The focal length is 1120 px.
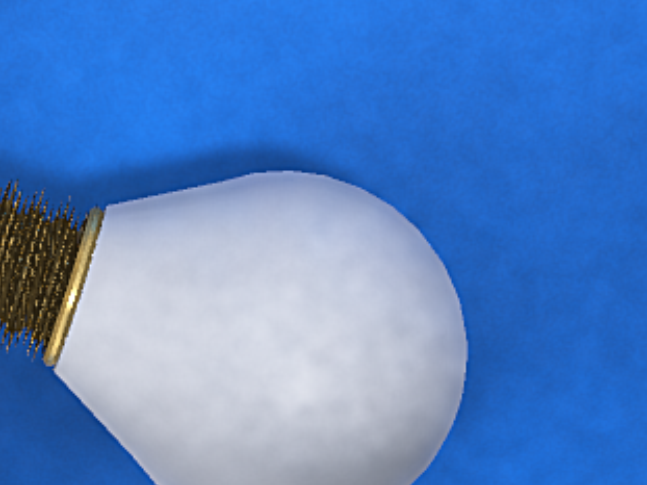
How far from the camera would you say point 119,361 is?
152mm

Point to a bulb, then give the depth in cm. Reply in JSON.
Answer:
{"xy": [215, 332], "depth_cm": 14.8}

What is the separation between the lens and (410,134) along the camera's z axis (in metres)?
0.192

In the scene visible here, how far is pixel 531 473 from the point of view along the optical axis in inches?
8.69

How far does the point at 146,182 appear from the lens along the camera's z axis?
19.0cm

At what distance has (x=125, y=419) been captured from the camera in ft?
0.512

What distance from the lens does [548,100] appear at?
0.631 ft

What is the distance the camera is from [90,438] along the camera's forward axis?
0.684 ft

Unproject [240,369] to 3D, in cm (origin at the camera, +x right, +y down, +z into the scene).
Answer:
(-1.1, 1.7, 14.6)

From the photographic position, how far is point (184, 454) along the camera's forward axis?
15.2cm
